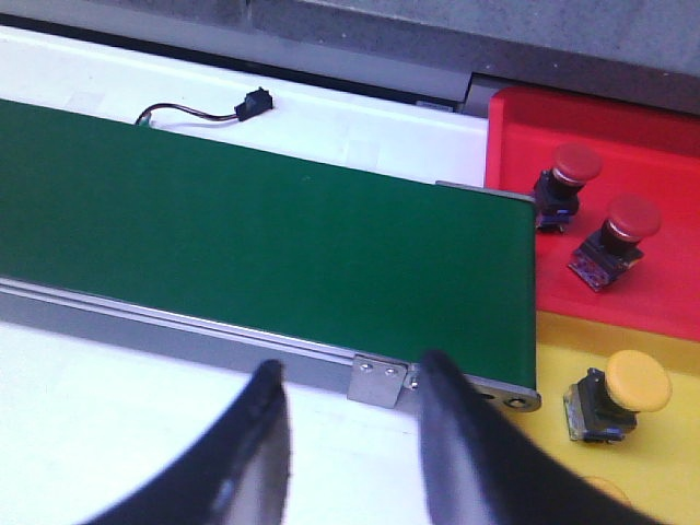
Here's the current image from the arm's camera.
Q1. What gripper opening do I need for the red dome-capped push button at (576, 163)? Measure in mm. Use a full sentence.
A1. The span of the red dome-capped push button at (576, 163) from edge to edge is 37 mm.

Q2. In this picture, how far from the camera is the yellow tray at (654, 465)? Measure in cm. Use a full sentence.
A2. The yellow tray at (654, 465) has a depth from the camera of 36.7 cm.

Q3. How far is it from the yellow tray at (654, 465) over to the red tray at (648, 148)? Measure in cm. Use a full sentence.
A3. The red tray at (648, 148) lies at a distance from the yellow tray at (654, 465) of about 31.7 cm.

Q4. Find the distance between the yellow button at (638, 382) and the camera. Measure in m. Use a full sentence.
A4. The yellow button at (638, 382) sits 0.319 m from the camera.

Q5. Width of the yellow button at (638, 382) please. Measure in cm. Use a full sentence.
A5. The estimated width of the yellow button at (638, 382) is 3.7 cm.

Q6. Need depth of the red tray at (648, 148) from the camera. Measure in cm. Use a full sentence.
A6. The z-distance from the camera to the red tray at (648, 148) is 54.3 cm.

